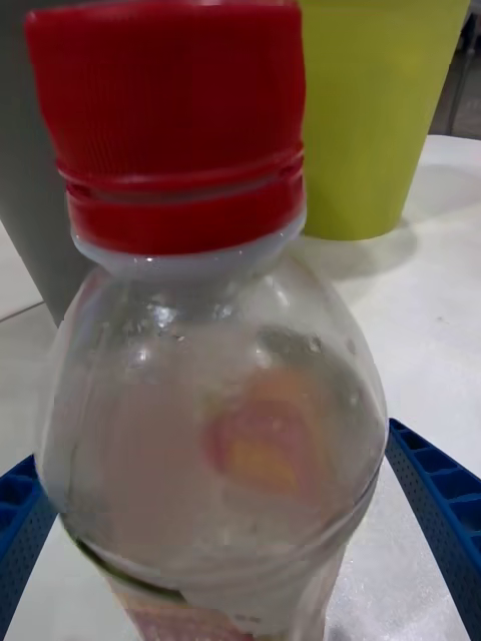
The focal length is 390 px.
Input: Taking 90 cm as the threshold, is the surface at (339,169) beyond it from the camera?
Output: no
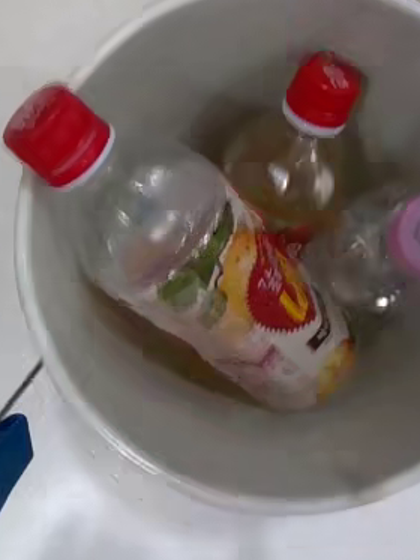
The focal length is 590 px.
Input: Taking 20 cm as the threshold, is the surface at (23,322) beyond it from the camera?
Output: yes
